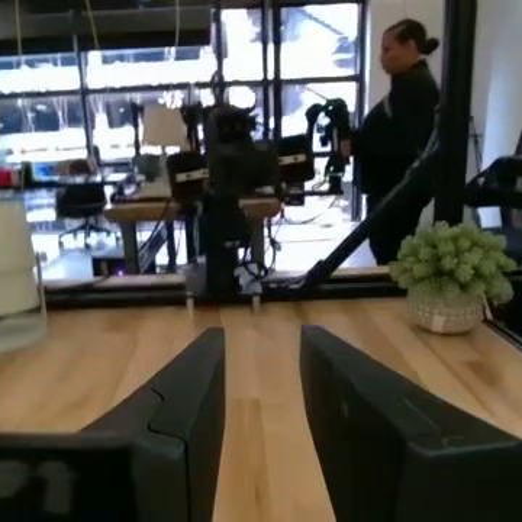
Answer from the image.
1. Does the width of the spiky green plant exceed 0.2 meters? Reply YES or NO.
NO.
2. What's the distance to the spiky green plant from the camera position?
0.574 meters.
